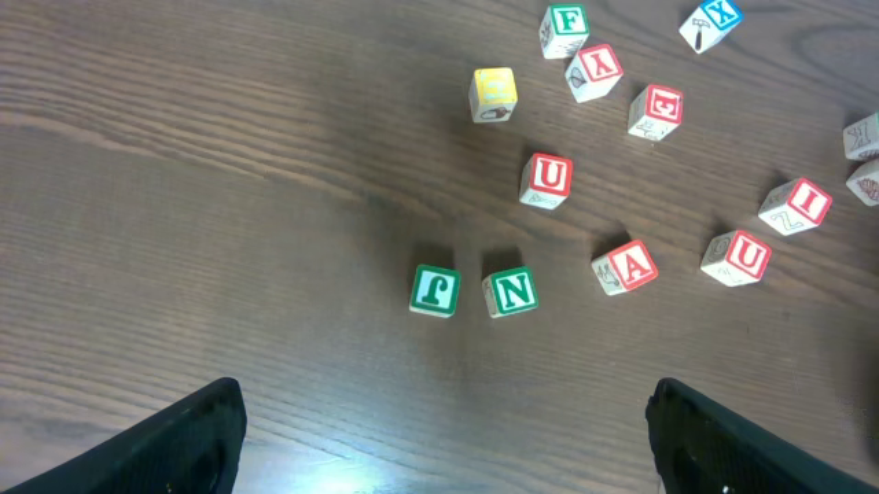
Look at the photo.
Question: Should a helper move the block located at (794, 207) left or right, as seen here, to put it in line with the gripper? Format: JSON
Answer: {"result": "left"}

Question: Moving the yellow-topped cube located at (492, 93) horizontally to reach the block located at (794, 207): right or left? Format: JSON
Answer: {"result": "right"}

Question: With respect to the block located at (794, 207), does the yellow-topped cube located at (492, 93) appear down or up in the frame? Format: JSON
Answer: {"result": "up"}

